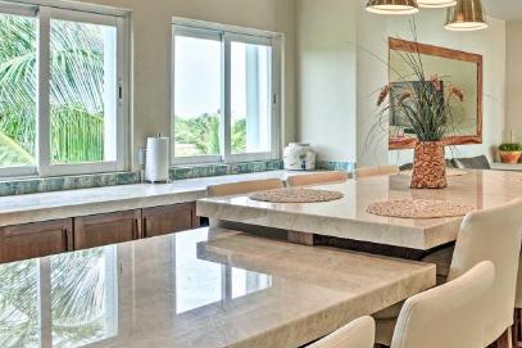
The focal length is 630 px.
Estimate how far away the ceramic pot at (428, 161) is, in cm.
286.7
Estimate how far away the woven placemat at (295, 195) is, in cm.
242.2
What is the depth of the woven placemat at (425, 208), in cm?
214.6
